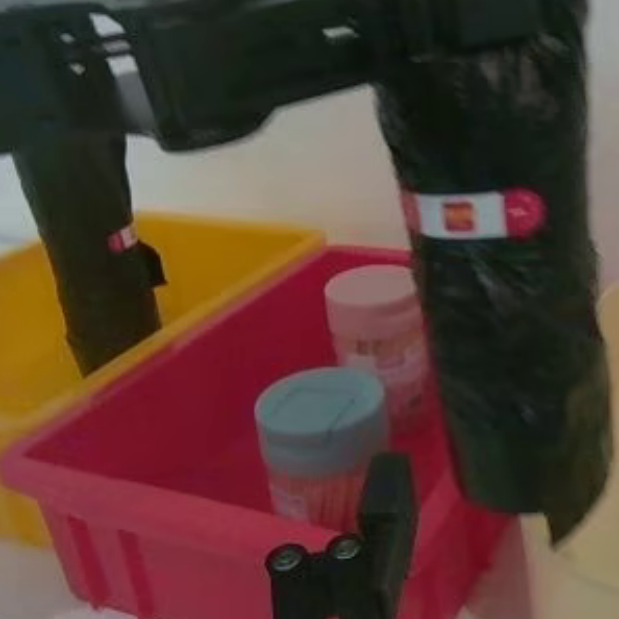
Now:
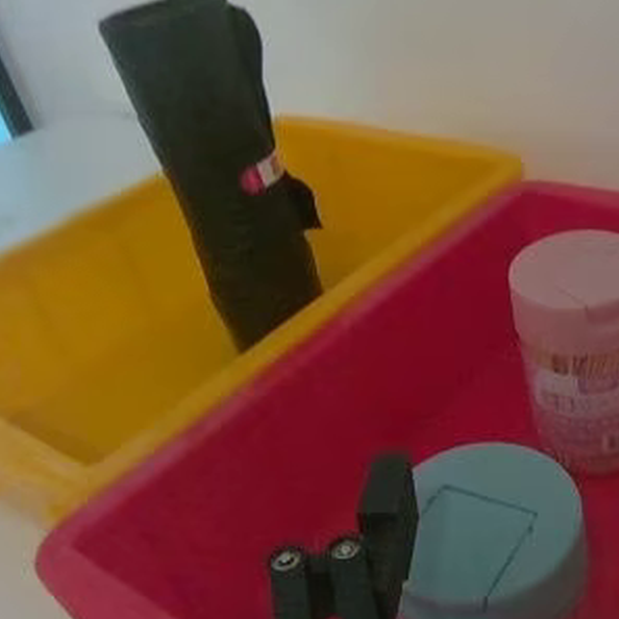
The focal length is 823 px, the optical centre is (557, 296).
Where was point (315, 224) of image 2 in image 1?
[161, 280]
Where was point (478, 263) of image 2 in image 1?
[295, 300]
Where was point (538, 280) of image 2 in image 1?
[345, 292]
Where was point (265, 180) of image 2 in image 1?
[126, 242]
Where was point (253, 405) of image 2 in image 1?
[140, 379]
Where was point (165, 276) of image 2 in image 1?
[13, 334]
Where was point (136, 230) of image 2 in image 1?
out of view
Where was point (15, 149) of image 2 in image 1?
out of view
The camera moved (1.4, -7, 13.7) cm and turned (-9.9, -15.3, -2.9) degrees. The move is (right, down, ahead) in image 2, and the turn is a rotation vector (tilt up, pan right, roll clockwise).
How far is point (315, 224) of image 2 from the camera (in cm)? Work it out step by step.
Match in image 1: (161, 280)
Lens distortion: small
Corrected for the turn = (161, 280) rotated by (9.9, 15.3, 2.9) degrees = (406, 129)
Shift in y = 129 - 224 = -95 px
Pixels from centre = 129 - 296 = -167 px
Depth = (focal length · move down - pixels from centre · move ahead) / shift = (823 · (-7) - (-167) · 13.7) / (-95) = (-5761 - (-2287.9)) / (-95) = -3473.1 / (-95) = 36.6 cm
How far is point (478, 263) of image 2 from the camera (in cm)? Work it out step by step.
Match in image 1: (295, 300)
Lens distortion: small
Corrected for the turn = (295, 300) rotated by (9.9, 15.3, 2.9) degrees = (525, 151)
Shift in y = 151 - 263 = -112 px
Pixels from centre = 151 - 296 = -145 px
Depth = (focal length · move down - pixels from centre · move ahead) / shift = (823 · (-7) - (-145) · 13.7) / (-112) = (-5761 - (-1986.5)) / (-112) = -3774.5 / (-112) = 33.7 cm
